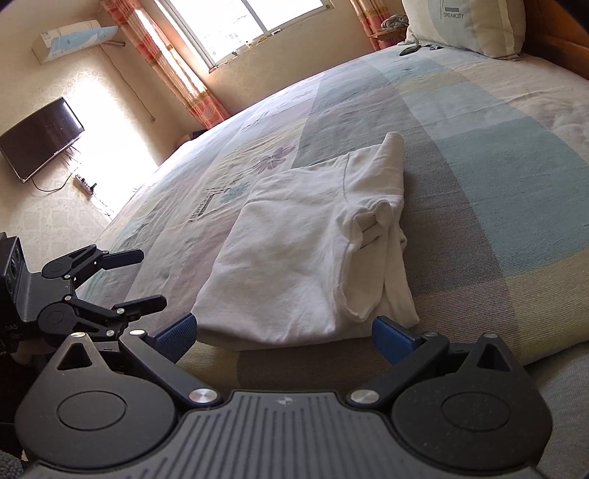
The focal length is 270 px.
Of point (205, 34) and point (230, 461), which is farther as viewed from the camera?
point (205, 34)

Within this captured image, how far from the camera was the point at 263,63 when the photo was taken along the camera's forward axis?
210.2 cm

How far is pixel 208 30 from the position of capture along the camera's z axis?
1946mm

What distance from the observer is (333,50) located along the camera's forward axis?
188.8 cm

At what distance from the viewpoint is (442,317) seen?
16.3 cm

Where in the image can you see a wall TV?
(38,138)

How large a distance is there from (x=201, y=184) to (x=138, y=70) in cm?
258.9

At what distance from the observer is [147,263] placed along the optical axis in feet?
1.658

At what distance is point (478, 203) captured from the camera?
204 mm

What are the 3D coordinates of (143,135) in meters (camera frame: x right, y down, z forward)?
(-1.380, -1.139, 2.259)

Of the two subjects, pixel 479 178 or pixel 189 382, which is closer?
pixel 189 382

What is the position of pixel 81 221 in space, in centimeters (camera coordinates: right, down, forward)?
(-150.1, -23.0, 161.6)

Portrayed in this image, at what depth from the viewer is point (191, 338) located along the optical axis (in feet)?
0.408

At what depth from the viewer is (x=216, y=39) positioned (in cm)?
202.7

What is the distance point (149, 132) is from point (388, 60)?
2357mm

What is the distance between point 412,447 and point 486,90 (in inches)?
21.21

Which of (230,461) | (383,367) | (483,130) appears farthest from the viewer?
(483,130)

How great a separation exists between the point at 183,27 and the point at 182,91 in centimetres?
74.1
